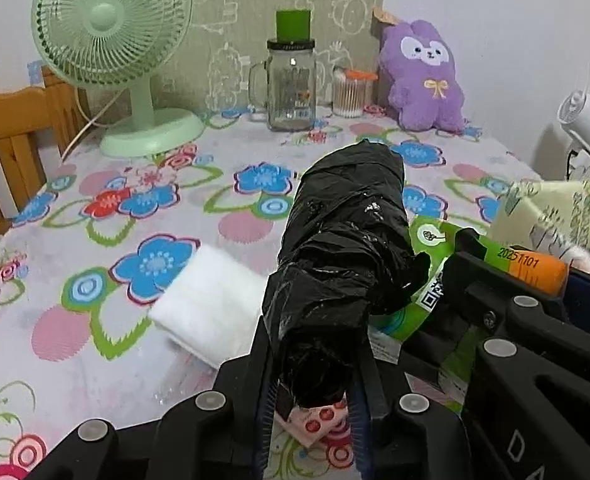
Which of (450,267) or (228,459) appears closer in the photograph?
(228,459)

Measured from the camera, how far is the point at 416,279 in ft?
0.408

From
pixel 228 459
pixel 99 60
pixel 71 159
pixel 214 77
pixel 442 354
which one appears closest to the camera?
pixel 228 459

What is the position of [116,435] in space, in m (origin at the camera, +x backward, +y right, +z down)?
(-0.070, -0.039, 0.042)

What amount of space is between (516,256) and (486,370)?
0.065m

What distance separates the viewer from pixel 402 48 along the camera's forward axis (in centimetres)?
58.0

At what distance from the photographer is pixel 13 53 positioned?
1.772ft

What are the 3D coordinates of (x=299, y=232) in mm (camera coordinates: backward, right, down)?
(-127, 1, -2)

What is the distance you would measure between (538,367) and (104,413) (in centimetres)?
24.4

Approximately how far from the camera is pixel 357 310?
0.087 metres

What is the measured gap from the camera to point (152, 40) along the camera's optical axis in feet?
1.363

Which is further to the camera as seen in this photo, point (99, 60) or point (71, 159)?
point (71, 159)

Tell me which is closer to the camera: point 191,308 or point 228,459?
point 228,459

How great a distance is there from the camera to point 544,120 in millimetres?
771

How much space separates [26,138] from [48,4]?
36.5cm

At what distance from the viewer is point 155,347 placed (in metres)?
0.258

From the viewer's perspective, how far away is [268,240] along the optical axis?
0.360 meters

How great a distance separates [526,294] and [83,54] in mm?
511

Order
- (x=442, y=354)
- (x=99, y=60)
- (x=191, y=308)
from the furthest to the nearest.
(x=99, y=60)
(x=191, y=308)
(x=442, y=354)

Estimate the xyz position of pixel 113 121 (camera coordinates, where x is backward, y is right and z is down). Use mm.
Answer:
(-663, -351, -225)

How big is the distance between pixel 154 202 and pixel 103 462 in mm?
392

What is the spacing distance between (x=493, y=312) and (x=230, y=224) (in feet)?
1.017

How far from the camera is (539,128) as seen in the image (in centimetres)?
78.2
